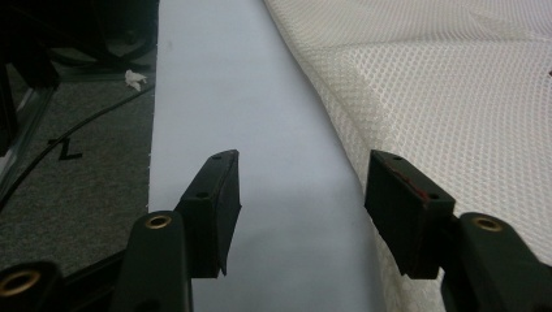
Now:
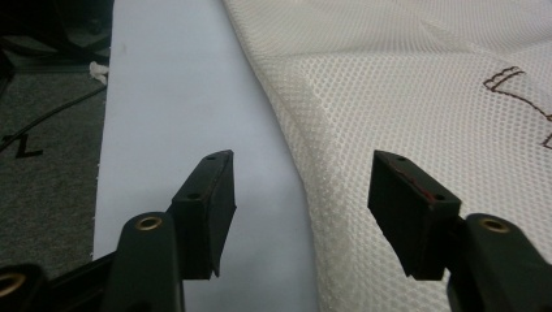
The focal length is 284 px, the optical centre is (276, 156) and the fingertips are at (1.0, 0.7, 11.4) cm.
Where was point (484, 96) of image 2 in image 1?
[550, 87]
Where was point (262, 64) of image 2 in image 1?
[309, 55]
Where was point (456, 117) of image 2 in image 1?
[519, 109]
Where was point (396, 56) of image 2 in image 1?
[451, 45]
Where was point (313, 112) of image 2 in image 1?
[367, 101]
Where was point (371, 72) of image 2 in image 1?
[424, 61]
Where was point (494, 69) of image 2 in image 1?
out of view
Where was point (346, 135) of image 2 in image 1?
[401, 127]
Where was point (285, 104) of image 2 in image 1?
[336, 95]
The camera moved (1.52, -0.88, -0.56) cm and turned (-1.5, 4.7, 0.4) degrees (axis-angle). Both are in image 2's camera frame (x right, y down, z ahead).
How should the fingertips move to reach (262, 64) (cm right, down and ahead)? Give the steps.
Same point in image 1: (309, 55)
Lens distortion: small
With the camera's turn undone = (309, 55) rotated by (1.5, -4.7, -0.4) degrees = (285, 47)
Disparity in x = 285 - 262 = 23 px
Pixels from centre = 285 - 276 = 9 px
Depth = (focal length * move right - pixels from centre * move ahead) / disparity = (284 * 1.52 - 9 * (-0.56)) / 23 = (431.68 - (-5.04)) / 23 = 436.72 / 23 = 19.0 cm
Right of the camera = (x - centre x) * depth / focal length = (262 - 276) * 19.0 / 284 = -0.9 cm
Down from the camera = (y - centre y) * depth / focal length = (64 - 156) * 19.0 / 284 = -6.2 cm
From the fingertips = (right, down, depth) - fingertips = (-0.9, -6.2, 19.0) - (1.0, 0.7, 11.4) = (-1.9, -6.9, 7.6) cm
Between the fingers? no
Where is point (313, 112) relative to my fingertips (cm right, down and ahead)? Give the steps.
Same point in image 1: (367, 101)
Lens distortion: small
With the camera's turn undone = (367, 101) rotated by (1.5, -4.7, -0.4) degrees = (342, 94)
Disparity in x = 342 - 313 = 29 px
Pixels from centre = 342 - 276 = 66 px
Depth = (focal length * move right - pixels from centre * move ahead) / disparity = (284 * 1.52 - 66 * (-0.56)) / 29 = (431.68 - (-36.96)) / 29 = 468.64 / 29 = 16.2 cm
Right of the camera = (x - centre x) * depth / focal length = (313 - 276) * 16.2 / 284 = 2.1 cm
Down from the camera = (y - centre y) * depth / focal length = (112 - 156) * 16.2 / 284 = -2.5 cm
From the fingertips = (right, down, depth) - fingertips = (2.1, -2.5, 16.2) - (1.0, 0.7, 11.4) = (1.1, -3.2, 4.8) cm
Between the fingers? no
